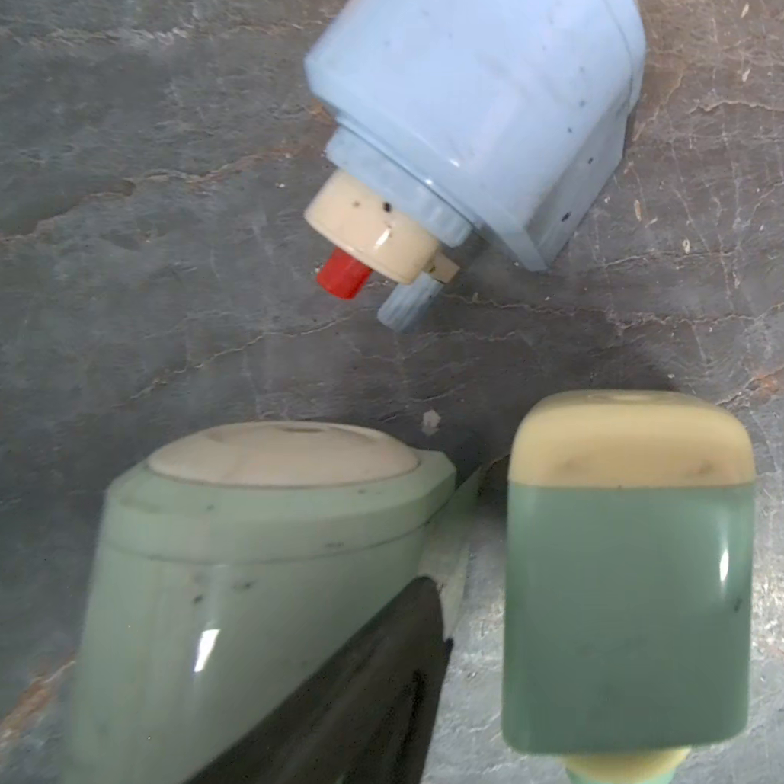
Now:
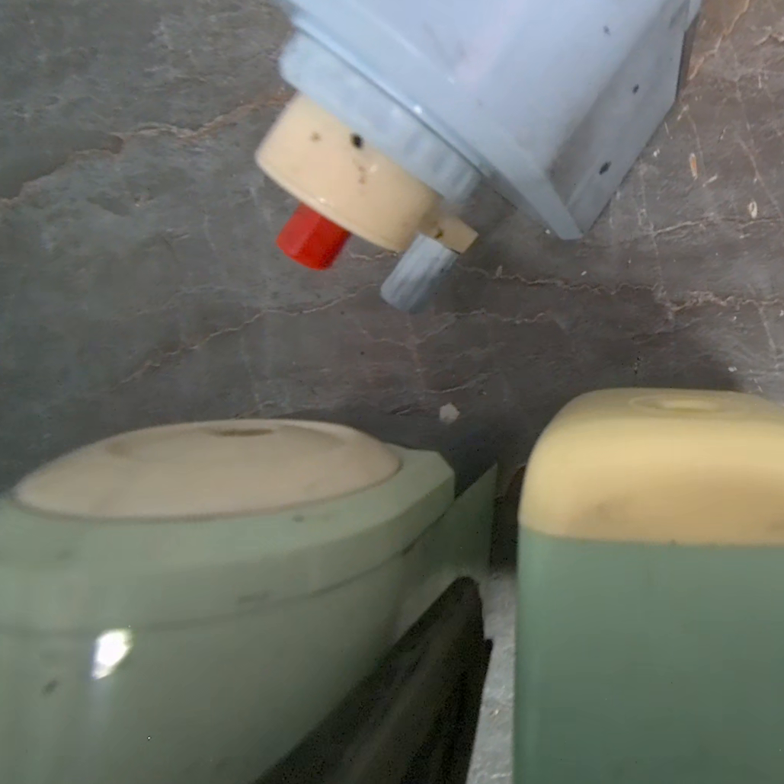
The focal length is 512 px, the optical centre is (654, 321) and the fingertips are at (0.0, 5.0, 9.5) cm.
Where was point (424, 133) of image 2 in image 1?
[437, 201]
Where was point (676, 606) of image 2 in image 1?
[622, 531]
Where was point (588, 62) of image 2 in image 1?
[556, 152]
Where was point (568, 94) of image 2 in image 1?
[542, 175]
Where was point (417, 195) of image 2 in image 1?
[427, 244]
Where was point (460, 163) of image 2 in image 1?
[461, 220]
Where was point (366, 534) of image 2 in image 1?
[405, 506]
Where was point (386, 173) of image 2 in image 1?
[407, 229]
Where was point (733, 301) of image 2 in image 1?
[671, 320]
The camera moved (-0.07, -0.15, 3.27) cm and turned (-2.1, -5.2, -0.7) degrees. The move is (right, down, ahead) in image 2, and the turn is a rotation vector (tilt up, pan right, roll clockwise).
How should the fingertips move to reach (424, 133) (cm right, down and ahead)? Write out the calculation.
In image 1: (437, 201)
Lens distortion: small
Corrected for the turn = (437, 201) rotated by (2.1, 5.2, 0.7) degrees = (490, 183)
Parallax in x = 490 − 424 = 66 px
Pixels from centre = 490 − 654 = -164 px
Depth = (focal length × move right − pixels from centre × move ahead) / parallax = (512 × (-0.07) − (-164) × 3.27) / 66 = (-35.84 − (-536.28)) / 66 = 500.44 / 66 = 7.6 cm
Right of the camera ≈ -3.4 cm
Down from the camera ≈ -2.6 cm
From the fingertips = (right, down, depth) − fingertips = (-3.4, -2.6, 7.6) − (0.0, 5.0, 9.5) = (-3.4, -7.6, -1.9) cm
Would the fingertips close on that exact spot? no
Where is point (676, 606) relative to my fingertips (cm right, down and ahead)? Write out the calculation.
In image 1: (622, 531)
Lens distortion: small
Corrected for the turn = (622, 531) rotated by (2.1, 5.2, 0.7) degrees = (666, 509)
Parallax in y = 509 − 606 = -97 px
Pixels from centre = 509 − 321 = 188 px
Depth = (focal length × move down − pixels from centre × move ahead) / parallax = (512 × (-0.15) − 188 × 3.27) / (-97) = (-76.8 − 614.76) / (-97) = -691.56 / (-97) = 7.1 cm
Right of the camera ≈ 0.3 cm
Down from the camera ≈ 3.7 cm
From the fingertips = (right, down, depth) − fingertips = (0.3, 3.7, 7.1) − (0.0, 5.0, 9.5) = (0.3, -1.3, -2.4) cm
Would the fingertips close on that exact spot? no
